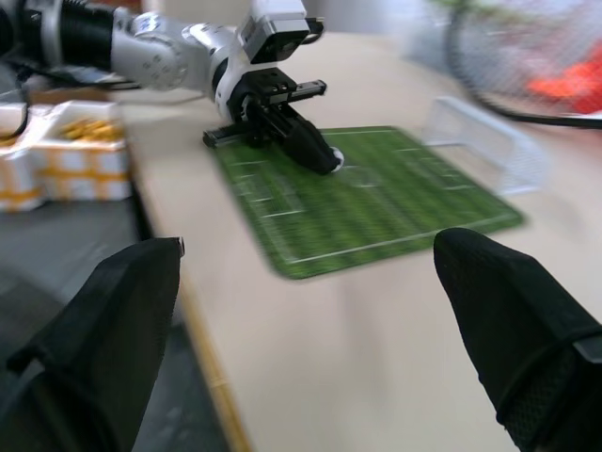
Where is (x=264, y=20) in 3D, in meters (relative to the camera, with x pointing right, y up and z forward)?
(-0.024, 0.156, 0.281)

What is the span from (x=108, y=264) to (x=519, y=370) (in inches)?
3.17

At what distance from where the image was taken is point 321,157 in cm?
31.3

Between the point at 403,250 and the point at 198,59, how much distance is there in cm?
25.5

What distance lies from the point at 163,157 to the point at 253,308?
17.7 centimetres

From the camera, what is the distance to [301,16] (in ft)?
0.964

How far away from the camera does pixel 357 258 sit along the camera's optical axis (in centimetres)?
24.0

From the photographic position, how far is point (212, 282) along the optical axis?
0.685 ft

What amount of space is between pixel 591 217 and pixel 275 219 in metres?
0.287

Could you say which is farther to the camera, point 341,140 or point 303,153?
point 341,140

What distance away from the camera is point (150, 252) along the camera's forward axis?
82 mm

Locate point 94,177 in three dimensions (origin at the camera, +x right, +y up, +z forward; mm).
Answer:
(-710, 168, 1302)

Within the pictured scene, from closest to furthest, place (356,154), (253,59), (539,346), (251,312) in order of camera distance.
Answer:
(539,346) → (251,312) → (253,59) → (356,154)

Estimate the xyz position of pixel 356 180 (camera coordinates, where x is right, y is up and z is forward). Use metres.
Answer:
(0.053, 0.039, 0.323)

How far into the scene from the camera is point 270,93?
0.316m

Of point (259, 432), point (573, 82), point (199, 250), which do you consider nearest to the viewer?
point (259, 432)

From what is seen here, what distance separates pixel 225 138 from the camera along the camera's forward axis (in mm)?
346

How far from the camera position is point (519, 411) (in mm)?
68

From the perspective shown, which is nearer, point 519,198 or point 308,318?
point 308,318

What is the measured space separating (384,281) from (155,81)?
28.1 cm

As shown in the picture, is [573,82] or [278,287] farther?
[573,82]

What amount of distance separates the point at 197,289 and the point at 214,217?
68 millimetres

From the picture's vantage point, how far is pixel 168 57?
13.29 inches
